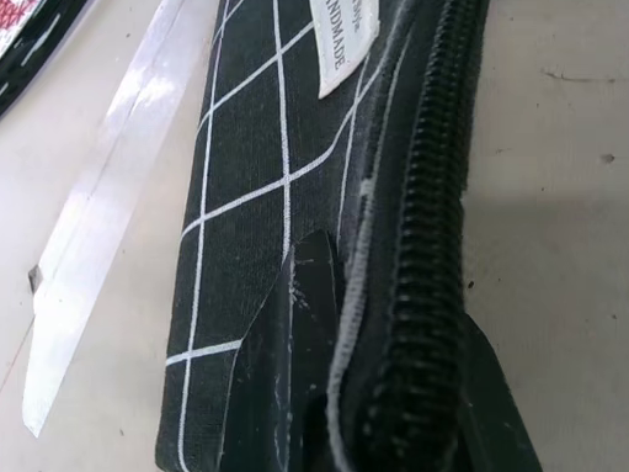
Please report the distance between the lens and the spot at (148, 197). Approximately 18.7 cm.
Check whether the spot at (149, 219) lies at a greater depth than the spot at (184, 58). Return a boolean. False
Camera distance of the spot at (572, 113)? Approximately 10.5 cm.
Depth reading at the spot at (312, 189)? Approximately 11.5 cm.
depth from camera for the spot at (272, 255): Approximately 11.9 cm.
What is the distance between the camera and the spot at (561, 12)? Approximately 11.5 cm.
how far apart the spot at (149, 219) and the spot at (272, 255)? Approximately 8.1 cm.
